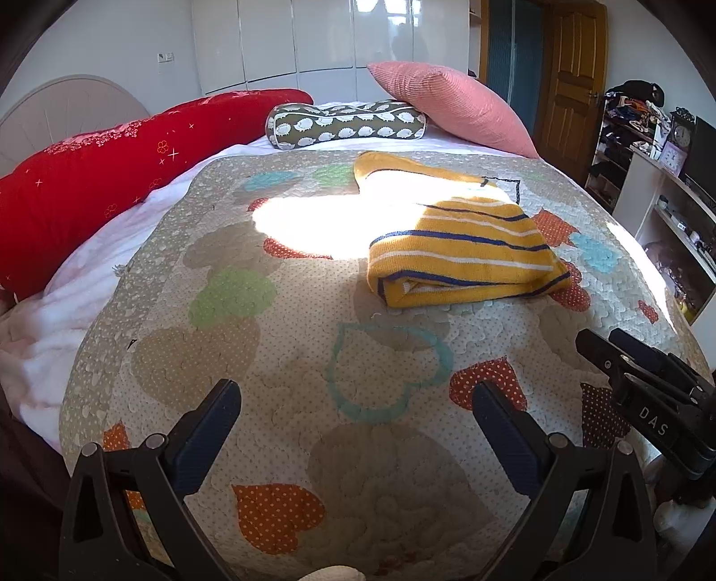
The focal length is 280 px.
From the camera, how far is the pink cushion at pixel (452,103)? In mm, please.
The range from the camera to the pink cushion at pixel (452,103) is 448 mm.
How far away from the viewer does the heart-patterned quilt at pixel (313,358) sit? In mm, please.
Along the camera's viewing axis, the heart-patterned quilt at pixel (313,358) is 203 mm out.
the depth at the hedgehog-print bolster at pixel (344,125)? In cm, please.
In this image, the depth of the hedgehog-print bolster at pixel (344,125) is roughly 56.9 cm.
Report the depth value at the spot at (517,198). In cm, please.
The spot at (517,198) is at a depth of 38.5 cm.
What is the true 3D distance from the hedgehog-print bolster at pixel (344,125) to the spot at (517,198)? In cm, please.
The distance of the hedgehog-print bolster at pixel (344,125) from the spot at (517,198) is about 43.2 cm.
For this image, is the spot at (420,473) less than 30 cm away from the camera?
yes
